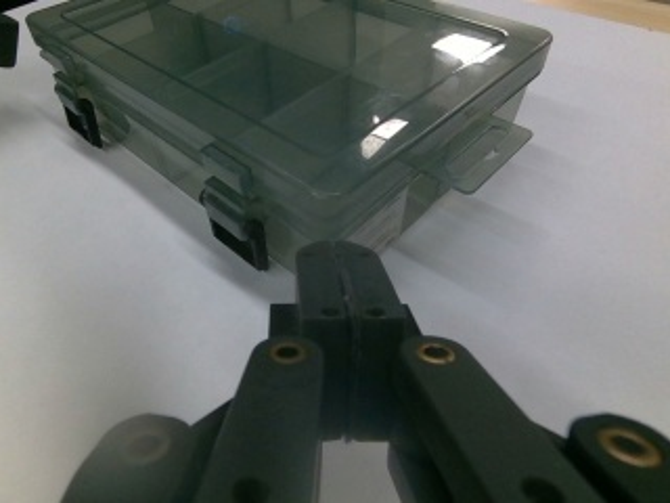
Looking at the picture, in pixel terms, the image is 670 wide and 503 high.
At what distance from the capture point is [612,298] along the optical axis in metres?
0.157

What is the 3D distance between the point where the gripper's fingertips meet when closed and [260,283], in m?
0.055

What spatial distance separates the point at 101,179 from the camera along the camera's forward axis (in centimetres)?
20.0

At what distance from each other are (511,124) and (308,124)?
7.2 centimetres

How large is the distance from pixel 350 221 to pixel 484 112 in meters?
0.071

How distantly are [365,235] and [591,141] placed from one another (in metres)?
0.130

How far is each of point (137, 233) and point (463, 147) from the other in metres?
0.128

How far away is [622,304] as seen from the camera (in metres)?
0.156

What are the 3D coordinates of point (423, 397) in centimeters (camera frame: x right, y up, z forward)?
(1.2, -1.9, 6.2)

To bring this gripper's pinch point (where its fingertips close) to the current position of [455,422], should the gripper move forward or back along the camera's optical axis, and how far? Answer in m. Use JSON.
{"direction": "back", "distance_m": 0.057}

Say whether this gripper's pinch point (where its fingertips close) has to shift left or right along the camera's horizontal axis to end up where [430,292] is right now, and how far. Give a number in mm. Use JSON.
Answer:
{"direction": "right", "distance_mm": 34}

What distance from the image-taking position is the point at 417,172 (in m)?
0.150

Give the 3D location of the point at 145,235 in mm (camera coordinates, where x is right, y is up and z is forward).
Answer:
(-76, 6, 177)

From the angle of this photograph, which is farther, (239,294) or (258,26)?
(258,26)

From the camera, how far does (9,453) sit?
12.2 cm

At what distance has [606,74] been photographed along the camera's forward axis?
0.814 ft

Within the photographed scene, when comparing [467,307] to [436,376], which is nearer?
[436,376]

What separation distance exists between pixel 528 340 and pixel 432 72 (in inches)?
3.92

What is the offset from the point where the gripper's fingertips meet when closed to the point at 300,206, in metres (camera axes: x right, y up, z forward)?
(-0.008, 0.019, 0.015)

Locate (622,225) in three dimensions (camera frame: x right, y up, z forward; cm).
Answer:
(10.7, 1.0, 17.9)

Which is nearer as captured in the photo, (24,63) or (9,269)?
(9,269)

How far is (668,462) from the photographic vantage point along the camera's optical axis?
54 mm

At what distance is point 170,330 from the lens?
0.488 feet

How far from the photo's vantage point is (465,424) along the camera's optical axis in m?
0.056

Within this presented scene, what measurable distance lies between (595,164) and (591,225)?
0.038 meters

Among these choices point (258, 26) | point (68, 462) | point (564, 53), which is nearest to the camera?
point (68, 462)

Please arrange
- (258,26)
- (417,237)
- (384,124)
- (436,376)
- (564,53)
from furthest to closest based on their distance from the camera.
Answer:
(564,53), (258,26), (417,237), (384,124), (436,376)
